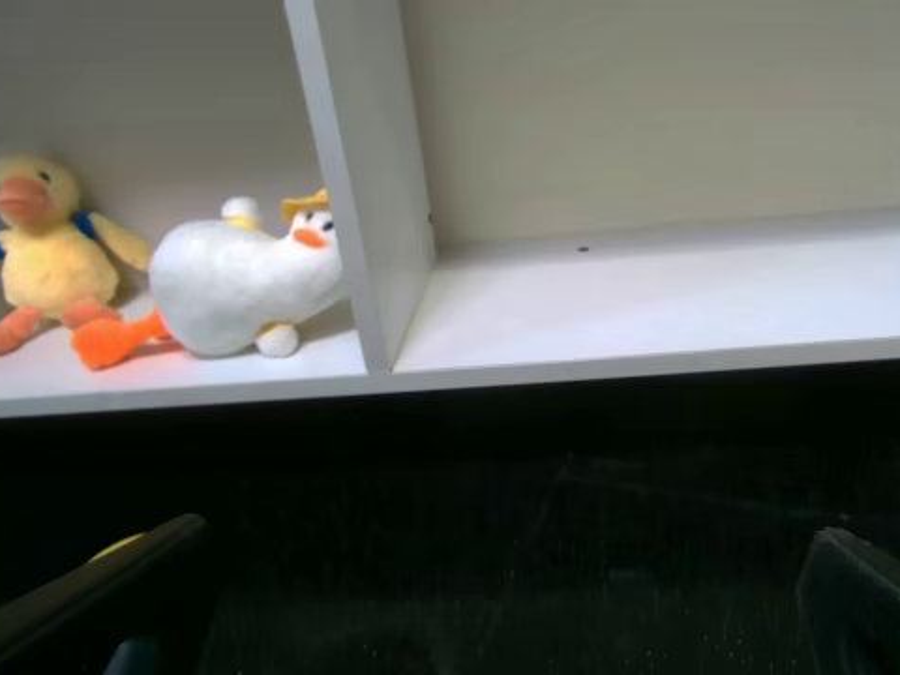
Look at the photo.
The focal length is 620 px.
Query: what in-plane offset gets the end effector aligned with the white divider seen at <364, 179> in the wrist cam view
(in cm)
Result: left 7.5 / up 0.3
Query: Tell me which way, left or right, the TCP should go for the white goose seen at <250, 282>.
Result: left
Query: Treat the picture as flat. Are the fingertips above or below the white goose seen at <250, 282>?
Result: below
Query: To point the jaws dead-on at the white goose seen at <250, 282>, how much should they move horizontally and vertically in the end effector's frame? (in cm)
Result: left 14.2 / down 5.1
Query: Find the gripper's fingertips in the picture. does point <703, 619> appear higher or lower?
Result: lower
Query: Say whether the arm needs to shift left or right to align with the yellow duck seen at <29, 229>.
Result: left
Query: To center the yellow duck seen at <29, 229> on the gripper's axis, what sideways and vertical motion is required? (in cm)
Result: left 31.7 / down 4.8
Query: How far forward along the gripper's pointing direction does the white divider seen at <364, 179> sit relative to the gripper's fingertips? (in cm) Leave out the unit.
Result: 22.4
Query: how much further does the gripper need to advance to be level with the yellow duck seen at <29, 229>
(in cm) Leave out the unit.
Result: 30.2
